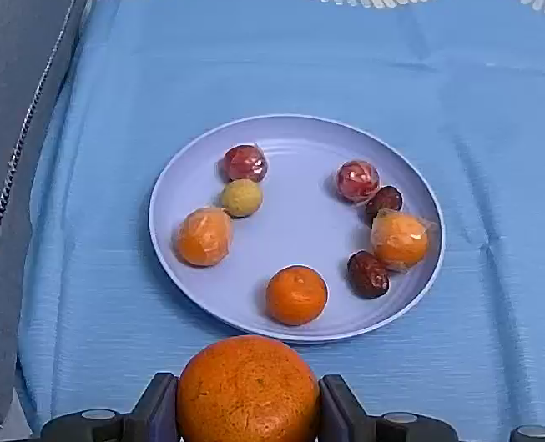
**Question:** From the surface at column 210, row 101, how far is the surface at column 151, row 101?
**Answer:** around 5.1 centimetres

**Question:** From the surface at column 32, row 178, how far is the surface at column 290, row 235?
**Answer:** around 19.5 centimetres

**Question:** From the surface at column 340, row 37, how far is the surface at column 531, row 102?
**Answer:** around 20.0 centimetres

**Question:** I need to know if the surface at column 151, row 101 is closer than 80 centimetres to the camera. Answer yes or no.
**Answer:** yes

